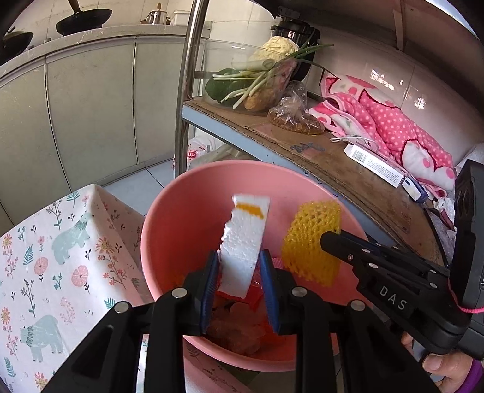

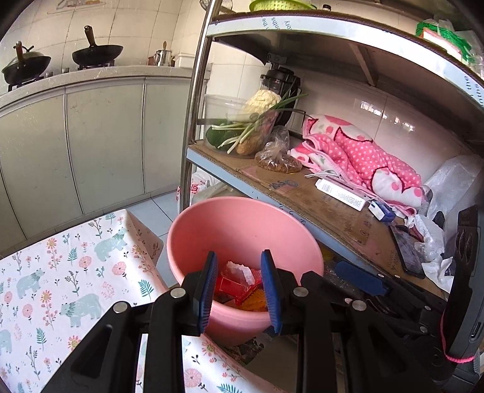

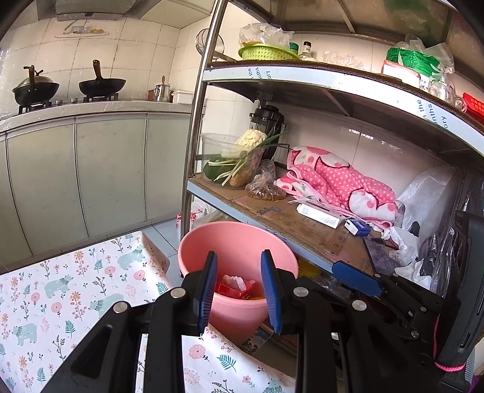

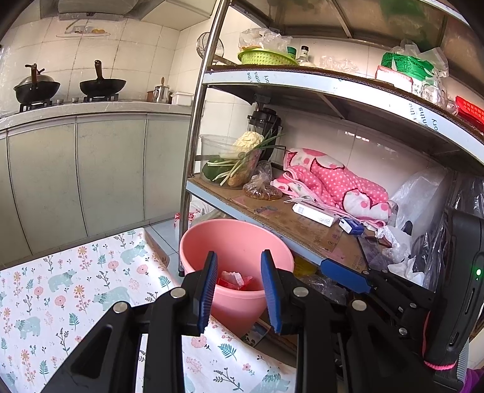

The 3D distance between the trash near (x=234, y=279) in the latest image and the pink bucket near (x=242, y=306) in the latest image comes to 13.2 cm.
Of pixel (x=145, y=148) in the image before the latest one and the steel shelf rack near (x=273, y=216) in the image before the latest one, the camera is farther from pixel (x=145, y=148) in the image before the latest one.
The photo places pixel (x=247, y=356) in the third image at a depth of 18.8 cm.
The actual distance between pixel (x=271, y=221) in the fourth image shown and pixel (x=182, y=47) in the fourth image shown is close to 157.9 cm.
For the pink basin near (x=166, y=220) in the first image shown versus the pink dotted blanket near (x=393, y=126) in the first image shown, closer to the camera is the pink basin.
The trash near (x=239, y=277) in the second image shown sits 32.5 cm from the camera.
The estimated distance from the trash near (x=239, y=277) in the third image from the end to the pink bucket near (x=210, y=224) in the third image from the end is 10.9 cm.
